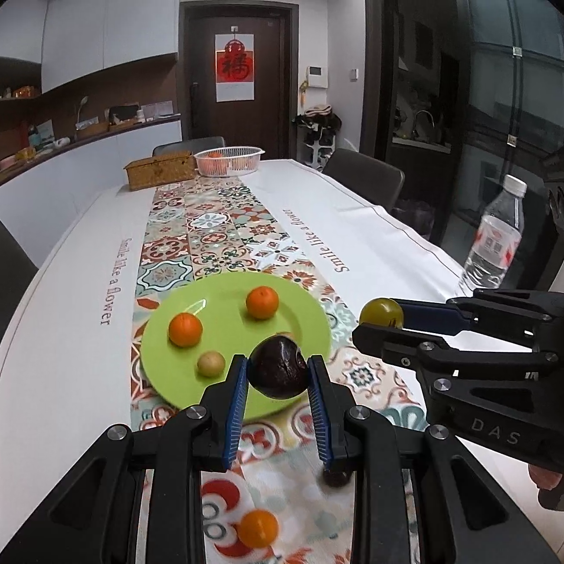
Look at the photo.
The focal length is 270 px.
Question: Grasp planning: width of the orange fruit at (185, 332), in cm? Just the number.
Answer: 3.8

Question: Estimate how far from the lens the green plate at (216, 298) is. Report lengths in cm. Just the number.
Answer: 35.2

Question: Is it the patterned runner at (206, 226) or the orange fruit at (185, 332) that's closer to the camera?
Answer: orange fruit

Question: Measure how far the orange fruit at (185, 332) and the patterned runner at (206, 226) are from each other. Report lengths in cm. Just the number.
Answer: 33.6

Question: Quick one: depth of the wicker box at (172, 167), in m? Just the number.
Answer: 0.820

